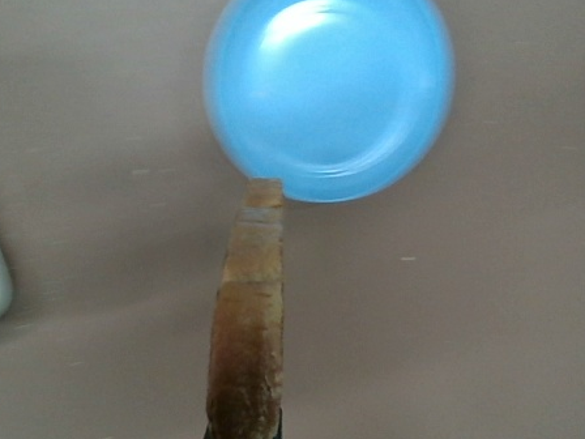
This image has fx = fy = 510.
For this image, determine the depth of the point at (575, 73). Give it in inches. The camera is 18.7 in from the point at (575, 73).
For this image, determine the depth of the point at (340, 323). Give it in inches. The camera is 20.8 in from the point at (340, 323).
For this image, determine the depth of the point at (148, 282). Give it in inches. The camera is 19.2 in from the point at (148, 282).
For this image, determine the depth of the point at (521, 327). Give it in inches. The camera is 21.9 in from the point at (521, 327).
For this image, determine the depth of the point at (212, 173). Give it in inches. The camera is 18.2 in from the point at (212, 173).
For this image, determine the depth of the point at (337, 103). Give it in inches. The camera is 17.7 in from the point at (337, 103).
